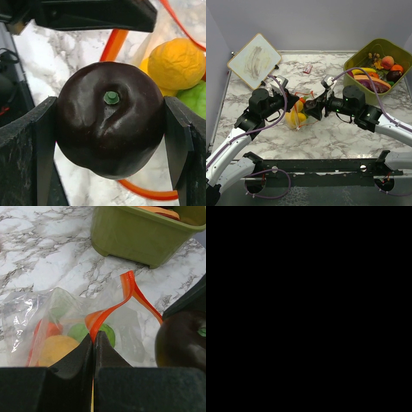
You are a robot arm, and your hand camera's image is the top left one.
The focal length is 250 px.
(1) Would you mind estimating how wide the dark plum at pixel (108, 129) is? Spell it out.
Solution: six centimetres
